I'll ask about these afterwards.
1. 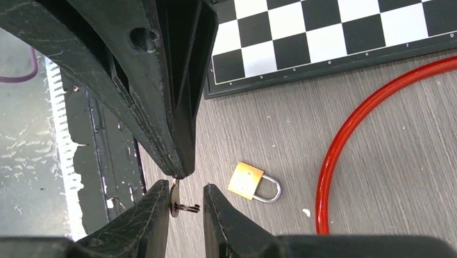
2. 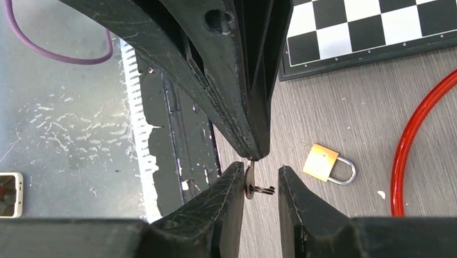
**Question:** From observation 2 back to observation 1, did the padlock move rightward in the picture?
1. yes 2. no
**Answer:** 2

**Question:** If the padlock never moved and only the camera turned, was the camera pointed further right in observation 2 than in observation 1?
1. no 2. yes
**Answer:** 1

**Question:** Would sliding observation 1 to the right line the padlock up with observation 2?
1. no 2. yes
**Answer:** 2

